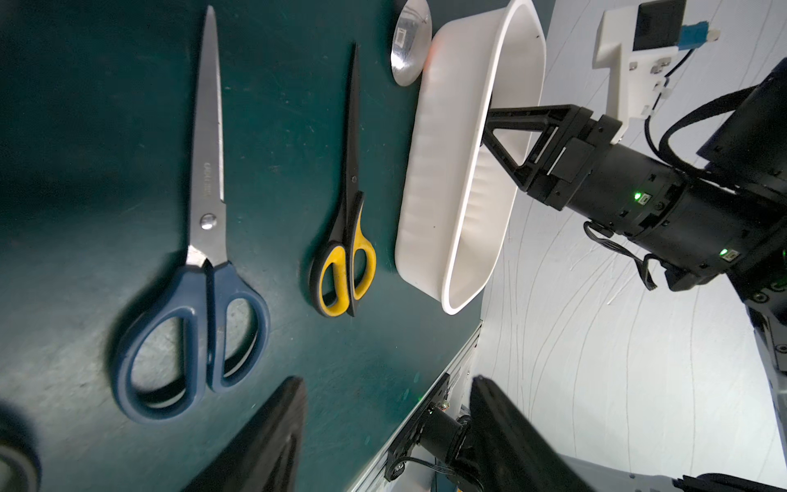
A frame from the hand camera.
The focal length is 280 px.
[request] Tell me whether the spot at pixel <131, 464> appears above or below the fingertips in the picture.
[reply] below
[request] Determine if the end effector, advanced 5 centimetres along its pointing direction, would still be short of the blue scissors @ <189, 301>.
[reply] no
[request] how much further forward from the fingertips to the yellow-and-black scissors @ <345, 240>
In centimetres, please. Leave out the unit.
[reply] 11.1
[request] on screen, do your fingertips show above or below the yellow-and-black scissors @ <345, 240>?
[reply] below
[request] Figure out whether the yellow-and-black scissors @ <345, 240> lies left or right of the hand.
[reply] left
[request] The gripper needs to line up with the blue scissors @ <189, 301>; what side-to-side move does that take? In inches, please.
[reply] left by 3.4
